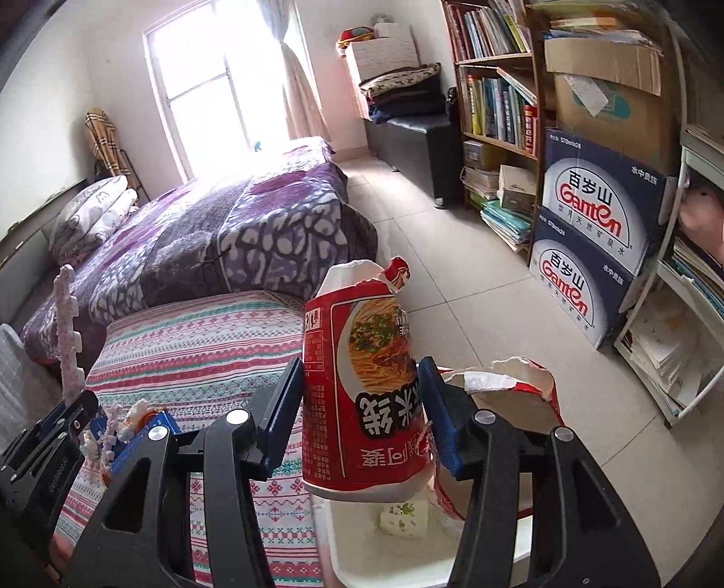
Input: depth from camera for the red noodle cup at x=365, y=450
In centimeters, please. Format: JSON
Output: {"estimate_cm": 9.1}
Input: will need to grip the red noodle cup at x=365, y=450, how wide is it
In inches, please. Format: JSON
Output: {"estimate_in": 1.7}
